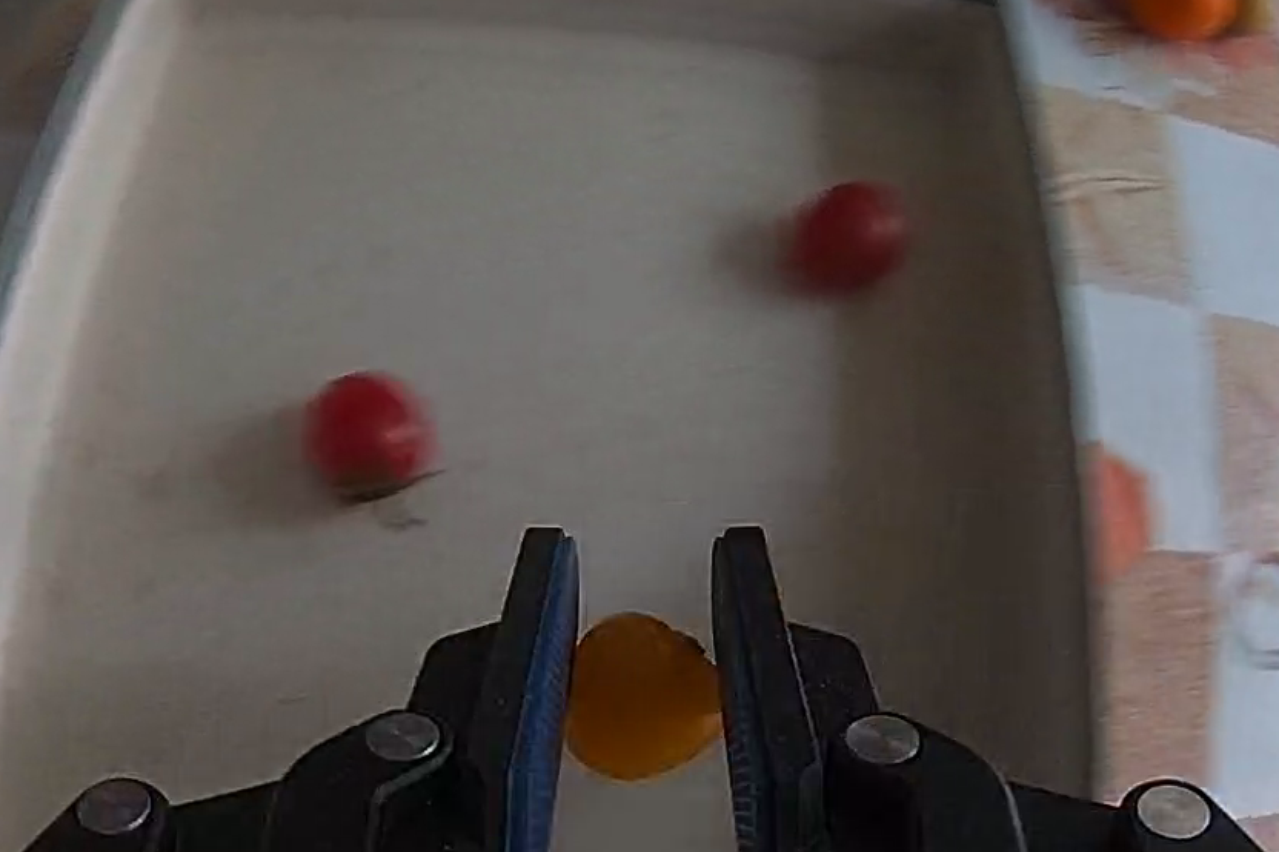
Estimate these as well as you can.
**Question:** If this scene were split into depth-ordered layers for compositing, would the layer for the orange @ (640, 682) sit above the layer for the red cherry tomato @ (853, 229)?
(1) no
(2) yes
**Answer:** (2) yes

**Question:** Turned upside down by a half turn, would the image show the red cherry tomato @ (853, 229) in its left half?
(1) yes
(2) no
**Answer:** (1) yes

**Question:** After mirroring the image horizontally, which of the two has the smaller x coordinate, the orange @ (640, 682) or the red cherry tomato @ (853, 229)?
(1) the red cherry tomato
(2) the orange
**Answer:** (1) the red cherry tomato

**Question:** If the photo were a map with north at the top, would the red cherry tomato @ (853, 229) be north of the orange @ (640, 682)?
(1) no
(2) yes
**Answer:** (2) yes

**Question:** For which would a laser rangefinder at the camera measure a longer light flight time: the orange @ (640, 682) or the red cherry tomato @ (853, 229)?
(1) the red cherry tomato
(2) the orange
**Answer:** (1) the red cherry tomato

